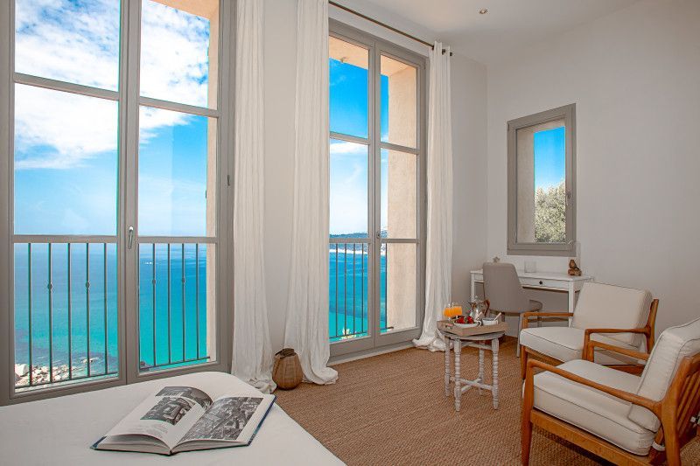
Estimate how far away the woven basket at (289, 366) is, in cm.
302.7
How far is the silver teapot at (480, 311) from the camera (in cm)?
278.5
